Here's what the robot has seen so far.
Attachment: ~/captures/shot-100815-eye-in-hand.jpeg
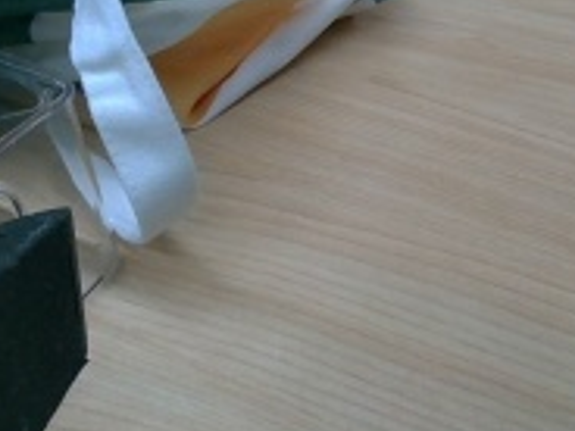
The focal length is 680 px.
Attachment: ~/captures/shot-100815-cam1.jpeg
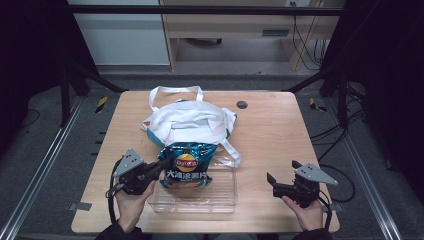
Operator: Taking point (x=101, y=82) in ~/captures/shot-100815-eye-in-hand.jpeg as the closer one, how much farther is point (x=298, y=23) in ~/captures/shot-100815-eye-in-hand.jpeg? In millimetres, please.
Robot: 149 millimetres
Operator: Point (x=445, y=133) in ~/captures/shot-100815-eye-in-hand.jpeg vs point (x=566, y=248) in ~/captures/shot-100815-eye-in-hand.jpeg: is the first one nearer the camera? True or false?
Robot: false
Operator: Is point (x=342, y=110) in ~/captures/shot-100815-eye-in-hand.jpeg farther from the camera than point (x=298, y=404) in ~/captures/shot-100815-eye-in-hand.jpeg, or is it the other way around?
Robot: point (x=342, y=110) in ~/captures/shot-100815-eye-in-hand.jpeg
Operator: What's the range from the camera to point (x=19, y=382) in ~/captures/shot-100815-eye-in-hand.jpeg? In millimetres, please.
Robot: 82 millimetres
